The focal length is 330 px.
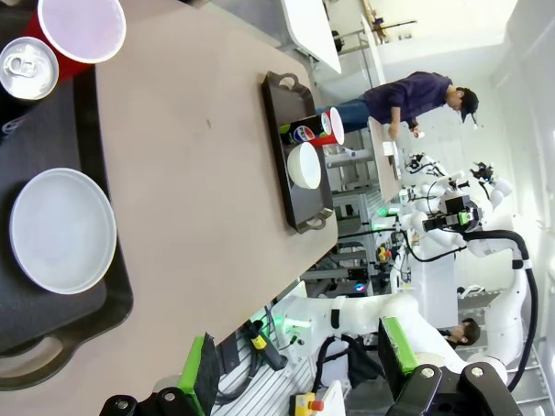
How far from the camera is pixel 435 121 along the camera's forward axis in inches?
152.75

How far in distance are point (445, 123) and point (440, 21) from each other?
4.307 feet

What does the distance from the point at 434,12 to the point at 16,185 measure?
170.70 inches

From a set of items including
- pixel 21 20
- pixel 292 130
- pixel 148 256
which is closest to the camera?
pixel 21 20

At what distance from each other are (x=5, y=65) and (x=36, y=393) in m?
0.303

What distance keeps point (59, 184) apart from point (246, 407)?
705mm

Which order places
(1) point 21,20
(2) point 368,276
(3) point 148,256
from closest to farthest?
(1) point 21,20, (3) point 148,256, (2) point 368,276

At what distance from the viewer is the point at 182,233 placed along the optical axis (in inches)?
19.55

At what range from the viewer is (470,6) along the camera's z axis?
118.81 inches

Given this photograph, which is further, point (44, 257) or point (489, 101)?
point (489, 101)

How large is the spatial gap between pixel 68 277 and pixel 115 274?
0.067m

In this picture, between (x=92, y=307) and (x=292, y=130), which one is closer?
(x=92, y=307)

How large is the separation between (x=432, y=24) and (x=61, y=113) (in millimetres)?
4193

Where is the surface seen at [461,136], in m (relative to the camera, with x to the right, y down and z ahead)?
(2.389, -0.937, 3.796)

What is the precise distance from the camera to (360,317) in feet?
2.894

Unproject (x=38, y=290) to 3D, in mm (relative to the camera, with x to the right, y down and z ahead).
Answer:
(-238, 81, 264)

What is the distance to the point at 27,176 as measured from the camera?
0.264 metres

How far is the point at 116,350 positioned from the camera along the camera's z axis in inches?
14.13

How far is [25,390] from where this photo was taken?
8.77 inches

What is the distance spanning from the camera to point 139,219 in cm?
42.8

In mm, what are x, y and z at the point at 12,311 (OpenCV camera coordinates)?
(-247, 96, 229)

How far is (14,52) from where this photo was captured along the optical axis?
0.541 ft

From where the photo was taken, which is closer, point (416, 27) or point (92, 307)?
point (92, 307)
